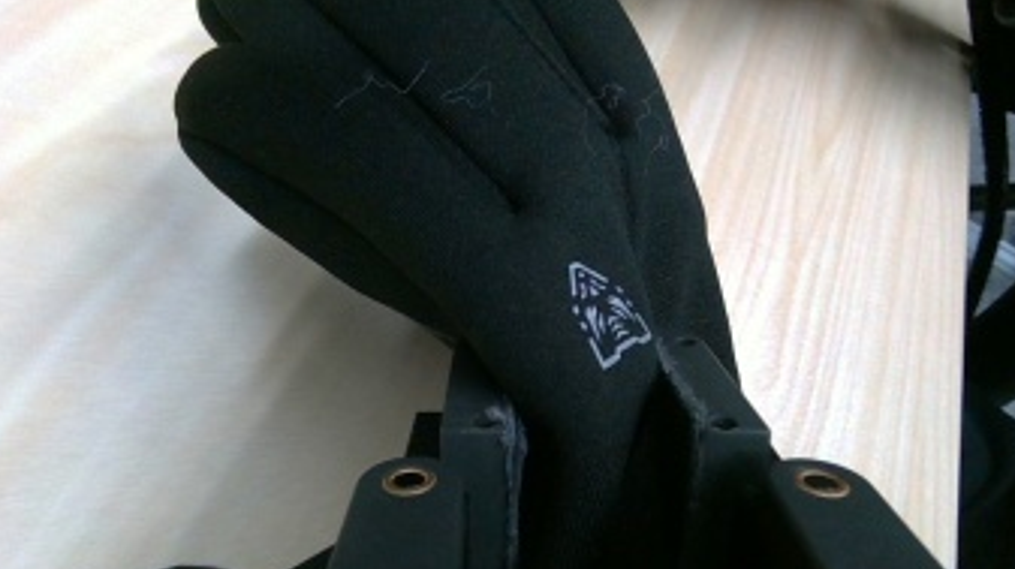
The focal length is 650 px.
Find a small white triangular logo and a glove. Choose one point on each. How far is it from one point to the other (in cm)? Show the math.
Small white triangular logo: pixel (609, 314), depth ≈ 8.8 cm
Glove: pixel (483, 188), depth ≈ 8.9 cm
Difference in the image plane ≈ 2.4 cm
Depth difference = 8.9 - 8.8 = 0.1 cm
Distance = √(difference in the image plane² + depth difference²) = √(2.4² + 0.1²) = 2.4 cm
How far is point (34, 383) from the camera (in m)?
0.133
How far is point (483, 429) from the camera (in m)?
0.078
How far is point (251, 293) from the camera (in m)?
0.155
